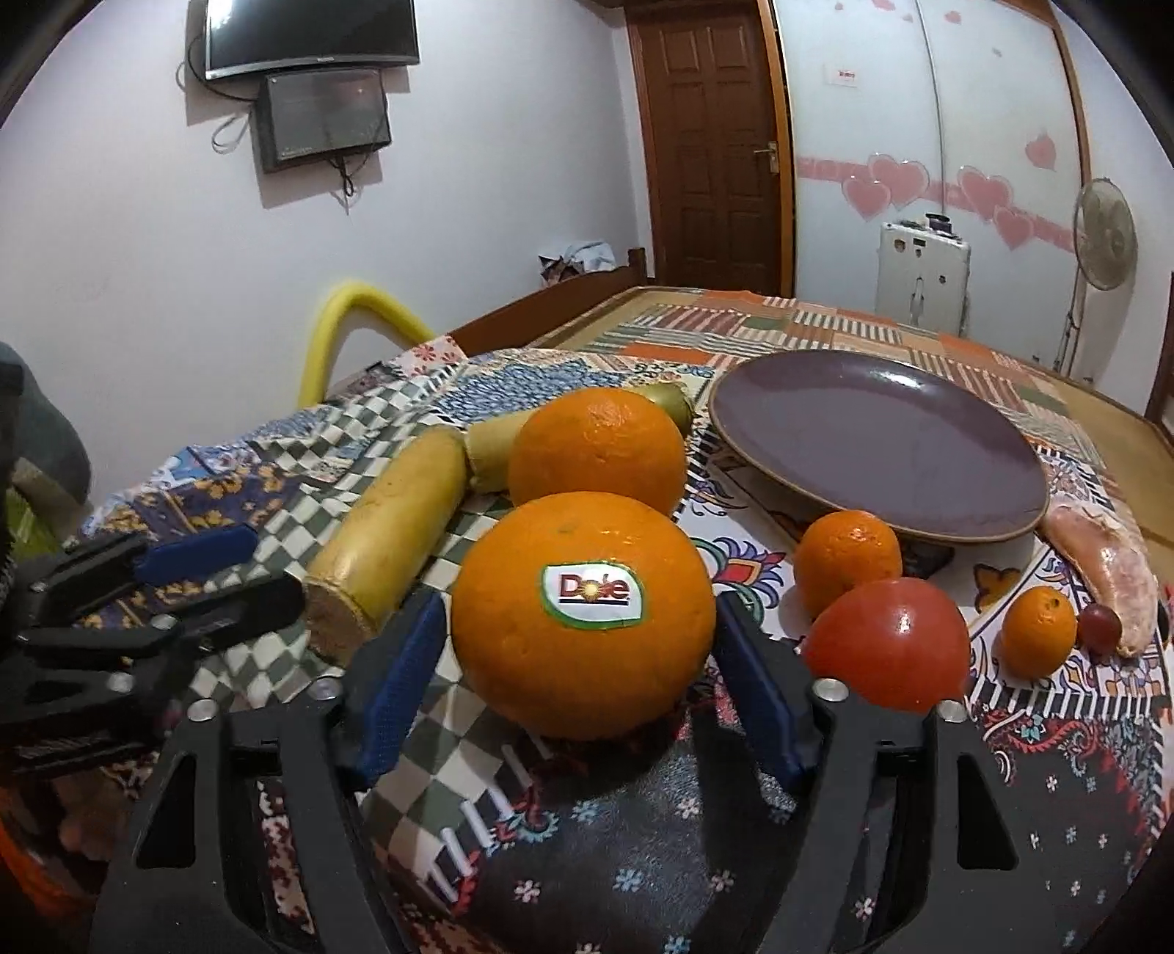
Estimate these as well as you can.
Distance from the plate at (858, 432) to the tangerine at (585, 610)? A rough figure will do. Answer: 20 centimetres
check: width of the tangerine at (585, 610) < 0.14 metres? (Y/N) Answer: Y
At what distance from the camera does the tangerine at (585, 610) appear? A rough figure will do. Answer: 8 centimetres
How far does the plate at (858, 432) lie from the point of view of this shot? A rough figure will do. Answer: 21 centimetres
